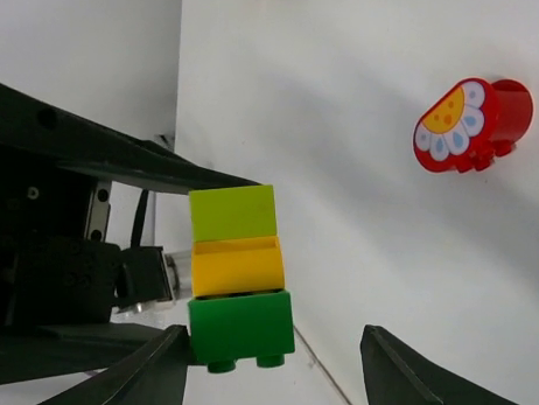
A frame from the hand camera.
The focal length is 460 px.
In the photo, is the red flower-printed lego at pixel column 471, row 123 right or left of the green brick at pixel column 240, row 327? right
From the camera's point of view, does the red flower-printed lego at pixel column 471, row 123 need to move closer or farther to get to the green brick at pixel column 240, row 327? closer
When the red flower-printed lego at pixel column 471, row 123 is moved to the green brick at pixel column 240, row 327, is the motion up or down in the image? down
